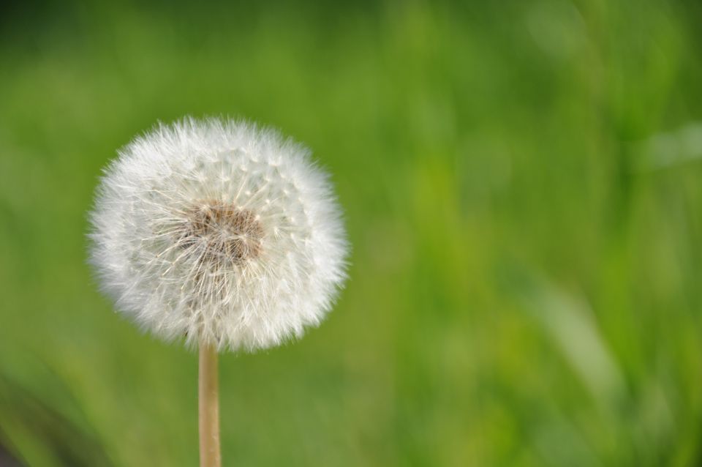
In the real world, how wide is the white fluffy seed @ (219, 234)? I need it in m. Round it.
0.05m
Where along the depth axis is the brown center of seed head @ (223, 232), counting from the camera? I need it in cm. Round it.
21cm
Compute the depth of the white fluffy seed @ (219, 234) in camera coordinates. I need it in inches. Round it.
8in
